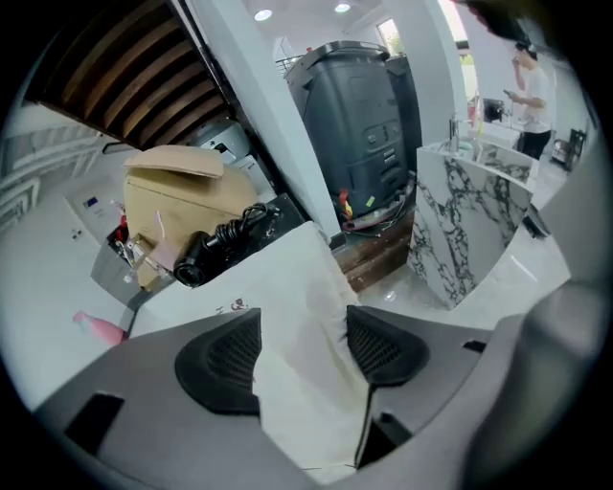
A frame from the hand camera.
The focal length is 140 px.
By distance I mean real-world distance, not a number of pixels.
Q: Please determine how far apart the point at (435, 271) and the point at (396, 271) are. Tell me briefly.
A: Somewhere around 29.5 cm.
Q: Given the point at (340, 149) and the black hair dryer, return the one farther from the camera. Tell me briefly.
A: Looks like the point at (340, 149).
